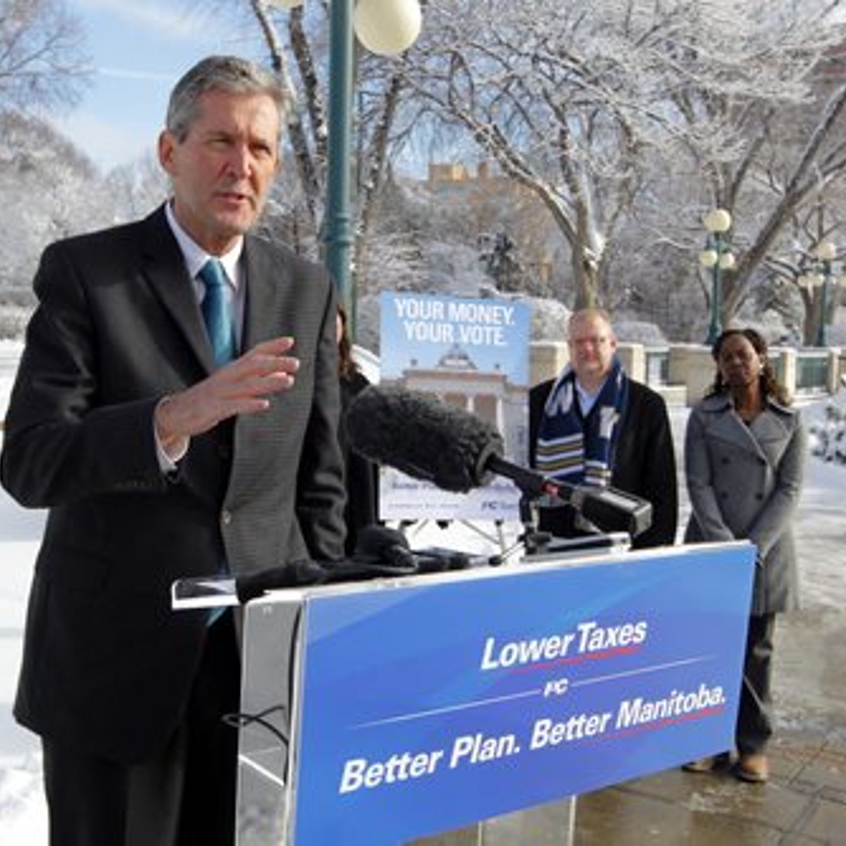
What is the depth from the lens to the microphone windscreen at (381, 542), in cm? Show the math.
Opposite edges: (354, 540), (410, 550)
Real size across the line of sight ~ 8.5 cm
Size in the image = sqrt((410 - 354)**2 + (550 - 540)**2) = 57 px
Focal length ~ 1040 px
Distance from the camera = focal length * real size / size in the image = 1040 * 8.5 / 57 = 155.1 cm
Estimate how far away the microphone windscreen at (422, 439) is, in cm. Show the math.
Opposite edges: (345, 406), (489, 463)
Real size across the line of sight ~ 24.7 cm
Size in the image = sqrt((489 - 345)**2 + (463 - 406)**2) = 155 px
Distance from the camera = focal length * real size / size in the image = 1040 * 24.7 / 155 = 165.7 cm
